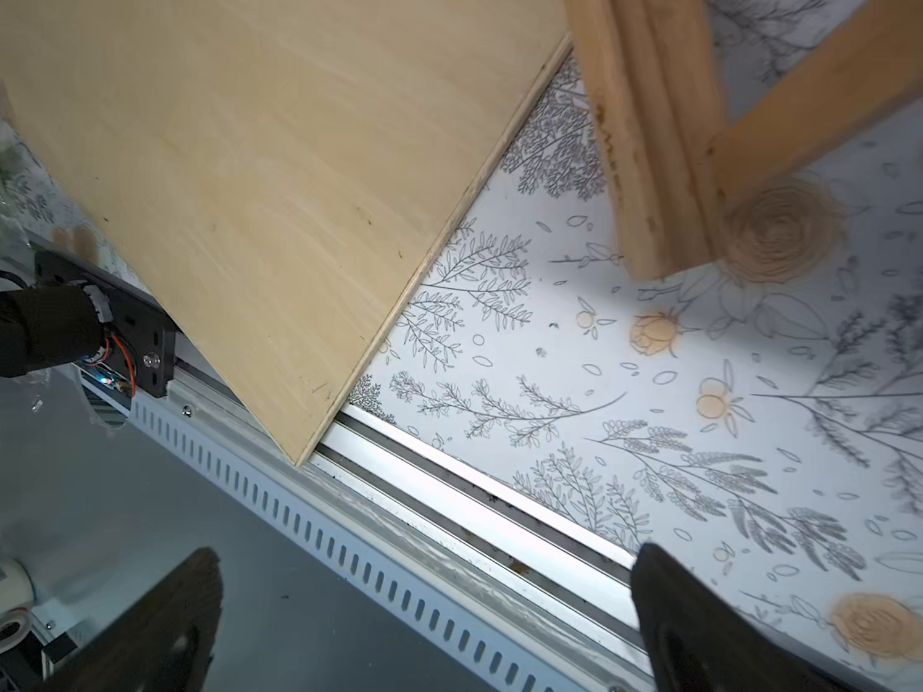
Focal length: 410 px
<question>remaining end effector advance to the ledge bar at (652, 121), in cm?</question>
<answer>8.1 cm.</answer>
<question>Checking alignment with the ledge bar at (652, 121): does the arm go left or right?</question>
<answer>Right.</answer>
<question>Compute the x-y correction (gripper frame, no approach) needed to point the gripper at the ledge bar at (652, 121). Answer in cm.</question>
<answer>7.0 cm right, 8.5 cm up.</answer>
